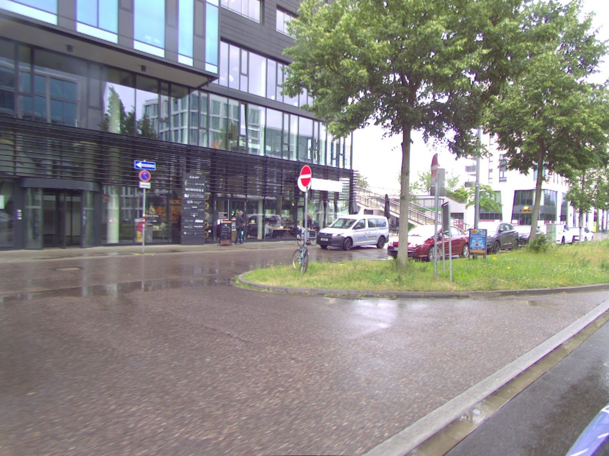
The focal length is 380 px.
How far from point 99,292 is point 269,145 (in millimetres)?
20268

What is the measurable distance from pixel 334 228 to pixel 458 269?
378 inches

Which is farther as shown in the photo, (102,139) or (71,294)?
(102,139)

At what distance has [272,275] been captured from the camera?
948cm

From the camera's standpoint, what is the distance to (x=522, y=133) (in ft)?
57.7

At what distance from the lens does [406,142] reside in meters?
9.76

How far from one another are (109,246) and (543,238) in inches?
750

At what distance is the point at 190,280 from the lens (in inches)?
370

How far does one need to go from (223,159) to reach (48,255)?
9.98 meters

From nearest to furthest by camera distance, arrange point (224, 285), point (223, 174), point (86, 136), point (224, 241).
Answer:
1. point (224, 285)
2. point (86, 136)
3. point (224, 241)
4. point (223, 174)

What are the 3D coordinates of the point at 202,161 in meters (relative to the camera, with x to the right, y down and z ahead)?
(-5.35, -3.38, 19.90)

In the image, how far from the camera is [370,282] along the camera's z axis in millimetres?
8381

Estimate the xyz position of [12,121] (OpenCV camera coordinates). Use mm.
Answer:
(-11462, -4029, 14965)

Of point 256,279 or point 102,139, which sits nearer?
point 256,279

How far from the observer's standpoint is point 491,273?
9.59 m

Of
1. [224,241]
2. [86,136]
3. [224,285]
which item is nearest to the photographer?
[224,285]

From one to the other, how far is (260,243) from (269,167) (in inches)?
186

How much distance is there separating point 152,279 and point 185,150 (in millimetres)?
11616

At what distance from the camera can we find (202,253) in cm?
1557

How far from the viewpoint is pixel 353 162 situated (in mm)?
28353

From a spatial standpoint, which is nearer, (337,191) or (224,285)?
(224,285)

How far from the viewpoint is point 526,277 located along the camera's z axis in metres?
8.90

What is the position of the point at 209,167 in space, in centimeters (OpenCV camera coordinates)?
(-506, -310, 2025)
